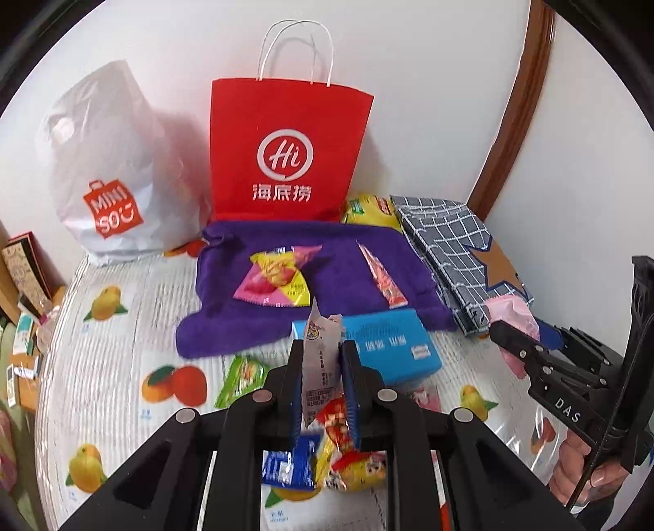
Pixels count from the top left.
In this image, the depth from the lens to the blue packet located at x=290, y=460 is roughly 19cm.
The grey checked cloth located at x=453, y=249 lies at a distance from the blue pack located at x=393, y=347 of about 34cm.
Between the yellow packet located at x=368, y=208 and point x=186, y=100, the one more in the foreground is point x=186, y=100.
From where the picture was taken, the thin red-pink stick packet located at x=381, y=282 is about 39cm away.
